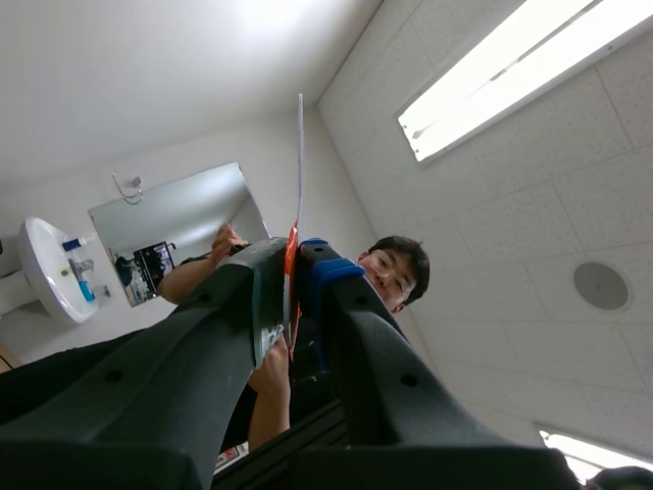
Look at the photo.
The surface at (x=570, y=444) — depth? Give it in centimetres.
about 181.8 centimetres
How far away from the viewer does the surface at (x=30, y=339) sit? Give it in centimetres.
about 197.9 centimetres
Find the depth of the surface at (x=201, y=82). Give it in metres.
about 1.760 metres
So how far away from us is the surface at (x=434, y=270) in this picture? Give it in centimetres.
about 219.1 centimetres
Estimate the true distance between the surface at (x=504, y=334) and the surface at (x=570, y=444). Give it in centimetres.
about 57.3 centimetres
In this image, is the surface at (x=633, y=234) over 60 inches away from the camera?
nope
